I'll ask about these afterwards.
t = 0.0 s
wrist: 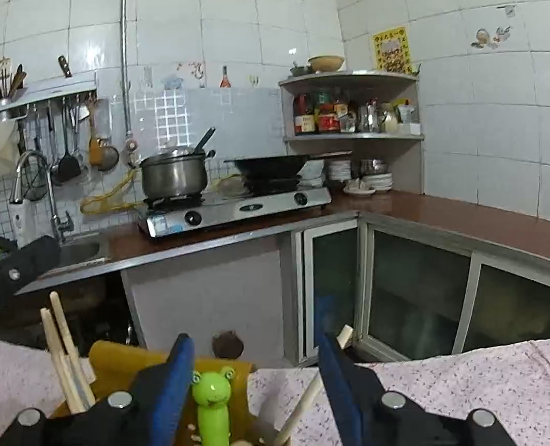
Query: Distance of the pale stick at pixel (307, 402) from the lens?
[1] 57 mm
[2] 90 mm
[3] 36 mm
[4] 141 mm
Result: [4]
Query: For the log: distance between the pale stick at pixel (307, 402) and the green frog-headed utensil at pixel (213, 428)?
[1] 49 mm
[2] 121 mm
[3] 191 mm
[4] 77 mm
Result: [1]
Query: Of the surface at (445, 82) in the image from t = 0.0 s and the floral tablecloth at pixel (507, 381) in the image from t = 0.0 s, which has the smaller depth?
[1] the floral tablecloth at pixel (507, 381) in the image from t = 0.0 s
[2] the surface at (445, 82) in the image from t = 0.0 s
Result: [1]
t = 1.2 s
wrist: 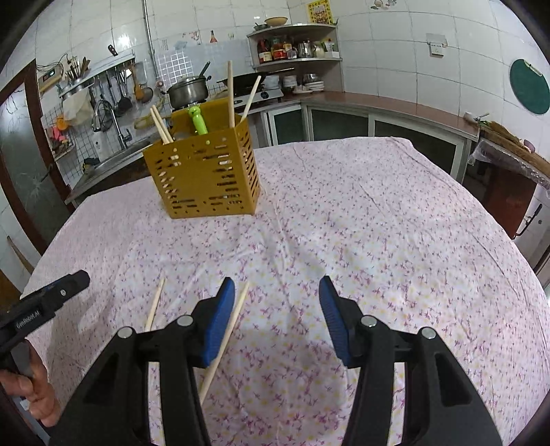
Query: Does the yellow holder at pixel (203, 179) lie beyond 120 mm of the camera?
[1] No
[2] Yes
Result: [2]
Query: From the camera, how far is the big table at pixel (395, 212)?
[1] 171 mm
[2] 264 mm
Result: [2]
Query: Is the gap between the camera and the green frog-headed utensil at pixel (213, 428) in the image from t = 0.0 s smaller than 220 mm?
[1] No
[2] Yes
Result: [2]
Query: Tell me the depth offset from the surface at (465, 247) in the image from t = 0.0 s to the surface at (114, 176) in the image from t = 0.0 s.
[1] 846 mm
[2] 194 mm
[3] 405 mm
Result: [3]
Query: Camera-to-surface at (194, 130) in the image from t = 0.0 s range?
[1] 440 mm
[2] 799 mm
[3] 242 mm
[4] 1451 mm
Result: [4]
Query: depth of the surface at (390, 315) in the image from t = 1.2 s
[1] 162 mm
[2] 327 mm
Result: [1]
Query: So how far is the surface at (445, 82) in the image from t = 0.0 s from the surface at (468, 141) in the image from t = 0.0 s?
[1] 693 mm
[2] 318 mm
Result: [2]
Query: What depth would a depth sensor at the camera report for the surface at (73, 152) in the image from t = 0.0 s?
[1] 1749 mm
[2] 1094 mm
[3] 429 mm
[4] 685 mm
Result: [2]
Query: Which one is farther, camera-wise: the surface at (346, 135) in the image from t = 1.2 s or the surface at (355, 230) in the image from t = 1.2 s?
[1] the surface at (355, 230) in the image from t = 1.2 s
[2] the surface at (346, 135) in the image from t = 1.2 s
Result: [2]
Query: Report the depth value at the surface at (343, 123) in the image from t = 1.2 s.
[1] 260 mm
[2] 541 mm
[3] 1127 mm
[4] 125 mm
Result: [3]
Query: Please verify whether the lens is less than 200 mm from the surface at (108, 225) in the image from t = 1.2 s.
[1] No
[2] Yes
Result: [1]
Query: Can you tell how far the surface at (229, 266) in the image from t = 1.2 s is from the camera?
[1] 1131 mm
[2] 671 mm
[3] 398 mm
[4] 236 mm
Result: [4]
